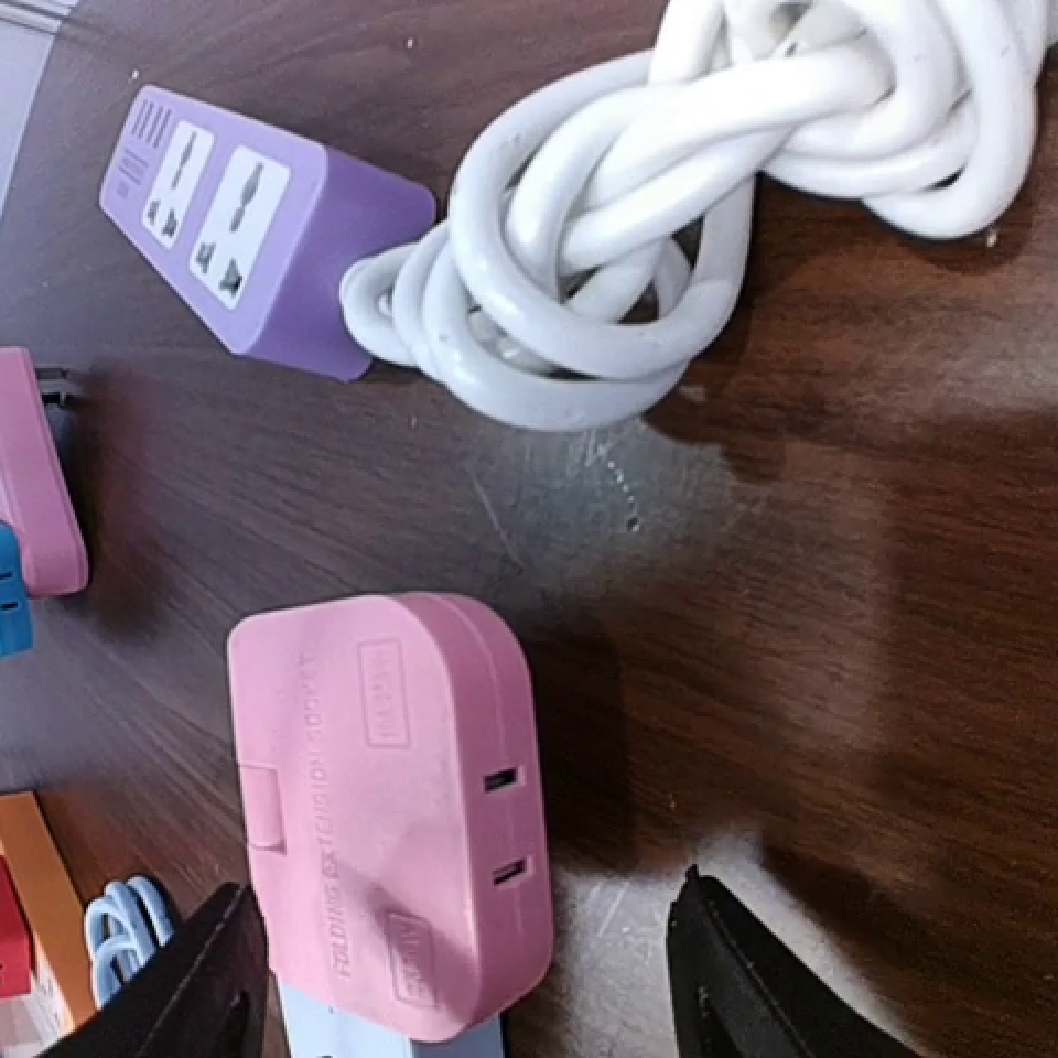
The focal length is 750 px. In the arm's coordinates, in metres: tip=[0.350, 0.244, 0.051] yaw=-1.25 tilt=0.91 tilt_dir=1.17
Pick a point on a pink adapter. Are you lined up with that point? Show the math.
Pink adapter: pixel (384, 706)
Going straight down, the gripper lands at: (467, 924)
Error right in the picture ~ -0.008 m
Error up in the picture ~ 0.031 m
Picture right, in the arm's axes = (cos(yaw), sin(yaw)) = (cos(-1.25), sin(-1.25)) = (0.315, -0.949)
Picture up, in the arm's axes = (-sin(yaw), cos(yaw)) = (0.949, 0.315)
Move = error right * picture right + error up * picture up = -0.008 * (0.315, -0.949) + 0.031 * (0.949, 0.315) = (0.027, 0.017) m
Target = tip + move = (0.350, 0.244) + (0.027, 0.017) = (0.377, 0.261) m
Distance to move = sqrt(0.027**2 + 0.017**2) = 0.032 m
Lined up (within 0.02 m)? 0.032 >= 0.02, so no
